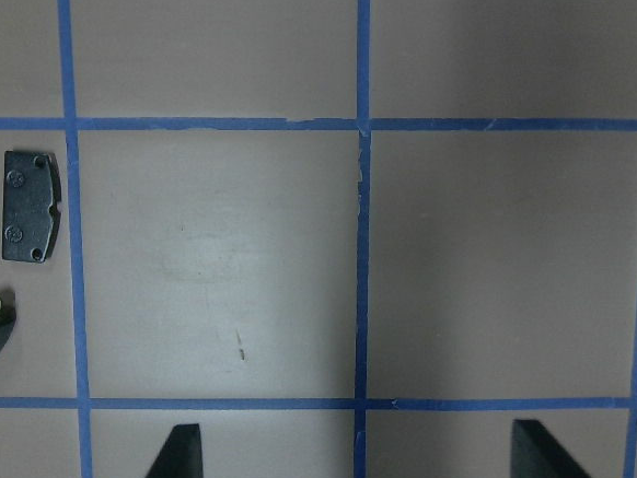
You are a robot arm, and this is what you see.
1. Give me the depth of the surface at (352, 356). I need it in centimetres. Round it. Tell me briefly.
The surface at (352, 356) is at a depth of 44cm.
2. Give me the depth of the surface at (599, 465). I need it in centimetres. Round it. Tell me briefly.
The surface at (599, 465) is at a depth of 45cm.
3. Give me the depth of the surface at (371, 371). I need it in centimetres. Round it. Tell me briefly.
The surface at (371, 371) is at a depth of 44cm.
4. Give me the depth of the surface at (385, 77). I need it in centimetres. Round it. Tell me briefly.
The surface at (385, 77) is at a depth of 41cm.
